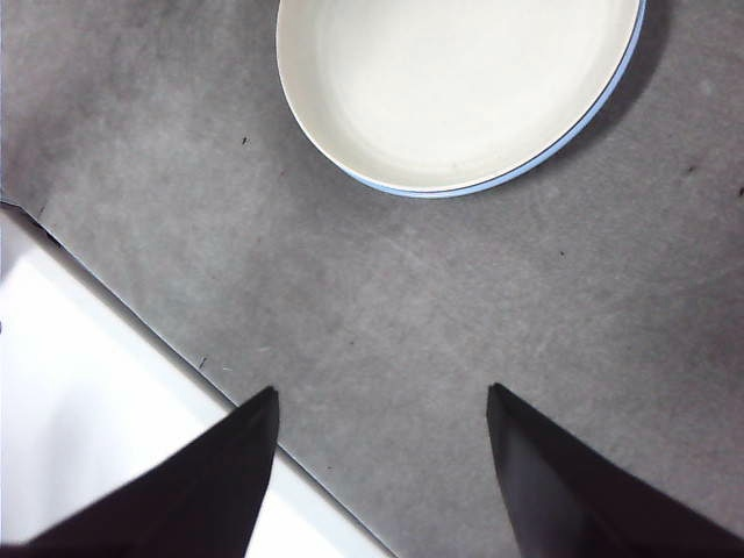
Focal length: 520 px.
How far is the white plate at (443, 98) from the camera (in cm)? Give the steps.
True size: about 18.5 cm
Edges: (287, 98), (606, 98)
Size in pixels = 606 - 287 = 319 px
Depth = focal length * true size / size in pixels = 520 * 18.5 / 319 = 30.2 cm
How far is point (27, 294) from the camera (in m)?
0.436
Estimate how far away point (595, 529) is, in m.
0.072
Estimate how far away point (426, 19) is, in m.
0.323
